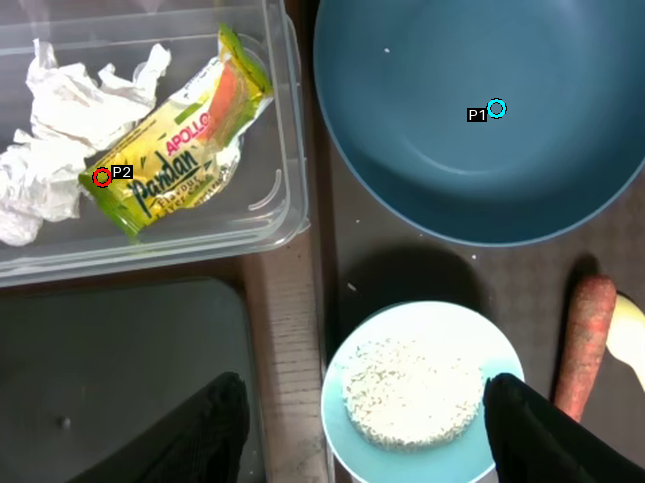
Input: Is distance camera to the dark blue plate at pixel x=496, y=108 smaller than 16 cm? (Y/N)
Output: N
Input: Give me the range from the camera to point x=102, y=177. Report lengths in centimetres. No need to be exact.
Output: around 26 cm
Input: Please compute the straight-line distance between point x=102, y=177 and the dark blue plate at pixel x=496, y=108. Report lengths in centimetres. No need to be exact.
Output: around 24 cm
